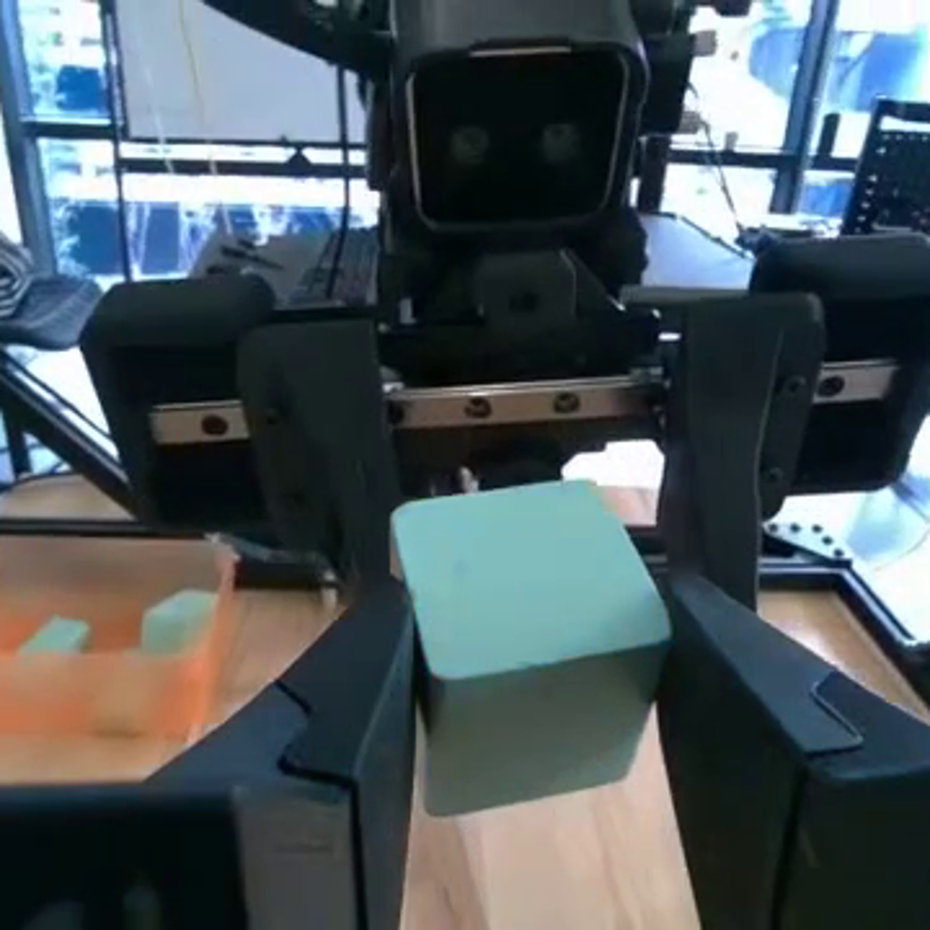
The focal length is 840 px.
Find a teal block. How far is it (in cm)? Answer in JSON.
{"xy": [543, 629], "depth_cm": 9.1}
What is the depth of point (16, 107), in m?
3.177
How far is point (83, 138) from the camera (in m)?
3.276
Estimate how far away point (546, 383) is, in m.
0.191
